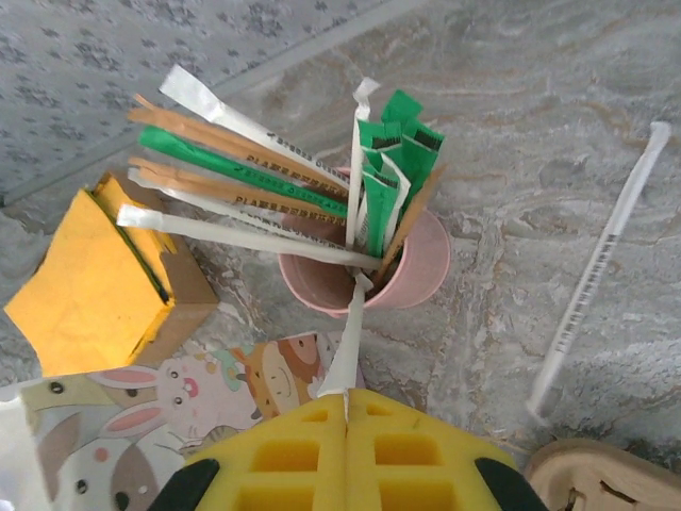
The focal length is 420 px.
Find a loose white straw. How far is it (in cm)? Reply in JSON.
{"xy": [596, 277], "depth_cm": 29.5}
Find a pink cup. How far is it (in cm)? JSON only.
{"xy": [420, 272], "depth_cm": 28.5}
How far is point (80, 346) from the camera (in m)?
0.474
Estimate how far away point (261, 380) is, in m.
0.249
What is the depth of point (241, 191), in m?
0.258
